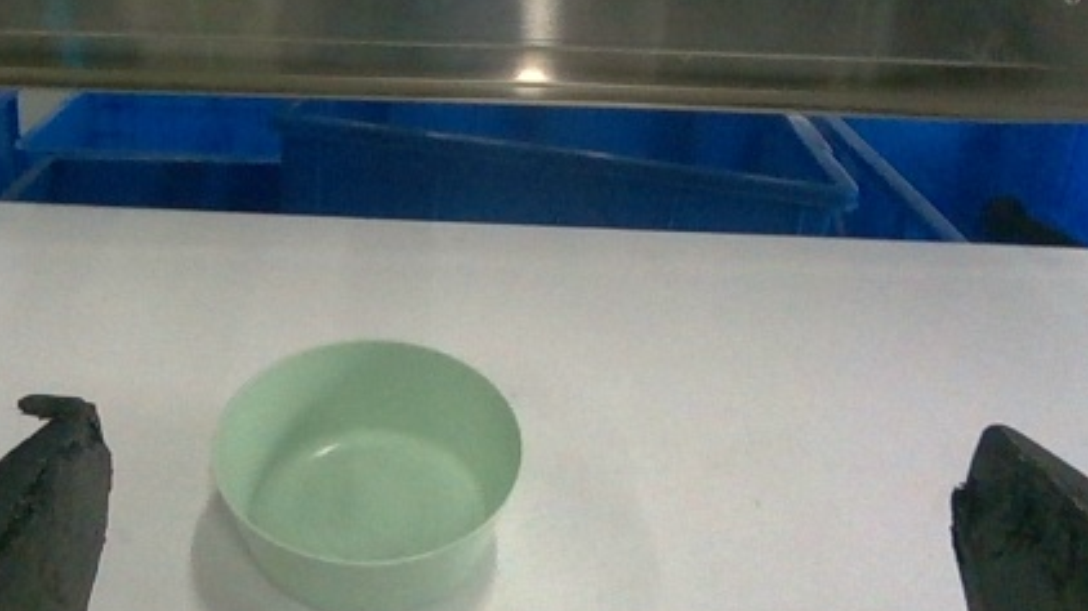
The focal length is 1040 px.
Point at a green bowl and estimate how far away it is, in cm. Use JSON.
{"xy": [367, 455], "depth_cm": 44.7}
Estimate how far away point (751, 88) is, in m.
0.579
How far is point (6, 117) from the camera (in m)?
1.467
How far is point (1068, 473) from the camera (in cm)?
9.0
